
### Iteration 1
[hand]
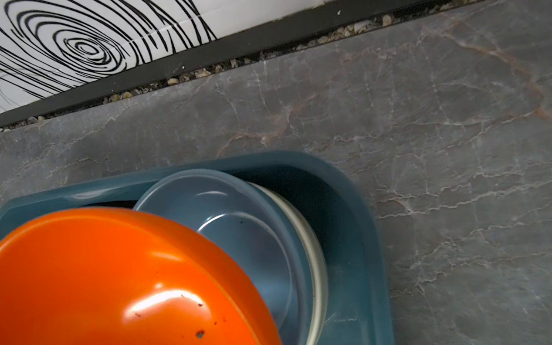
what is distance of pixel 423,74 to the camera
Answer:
Approximately 19.2 cm.
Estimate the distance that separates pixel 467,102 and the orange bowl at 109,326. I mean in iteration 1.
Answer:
It comes to 22.0 cm.

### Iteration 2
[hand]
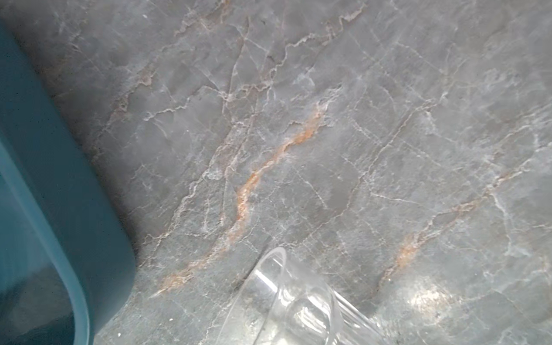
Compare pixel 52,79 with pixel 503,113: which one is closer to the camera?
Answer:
Pixel 503,113, by the look of it.

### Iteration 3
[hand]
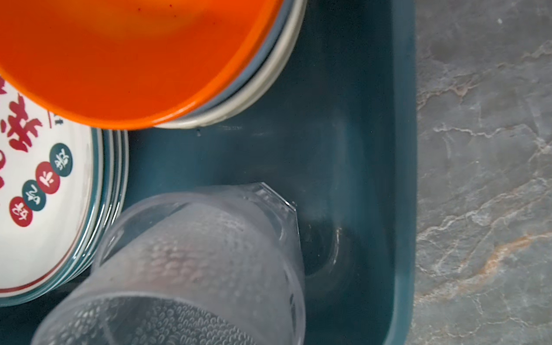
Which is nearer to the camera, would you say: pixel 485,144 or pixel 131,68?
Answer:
Pretty sure it's pixel 131,68.
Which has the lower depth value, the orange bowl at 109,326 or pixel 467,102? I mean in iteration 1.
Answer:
The orange bowl at 109,326, by the look of it.
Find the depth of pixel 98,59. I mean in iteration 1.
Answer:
Depth: 34.8 cm.
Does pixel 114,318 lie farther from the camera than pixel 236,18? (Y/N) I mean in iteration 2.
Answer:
Y
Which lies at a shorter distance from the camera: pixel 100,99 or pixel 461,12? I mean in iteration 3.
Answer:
Pixel 100,99, it seems.
